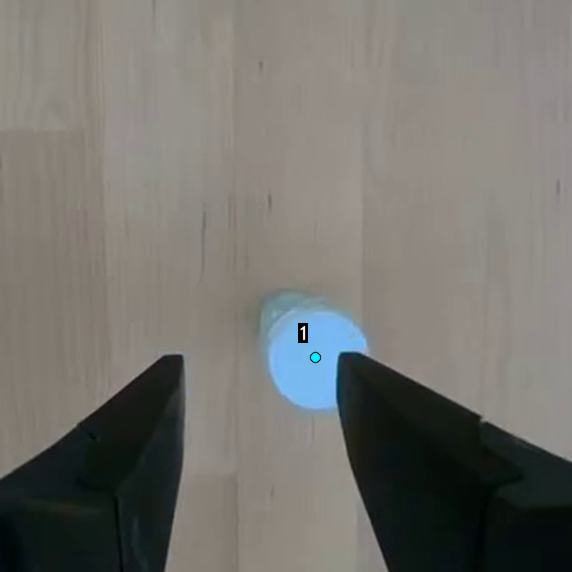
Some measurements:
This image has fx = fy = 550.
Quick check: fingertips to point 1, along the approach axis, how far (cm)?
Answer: Approx. 3.3 cm
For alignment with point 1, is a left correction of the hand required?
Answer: No
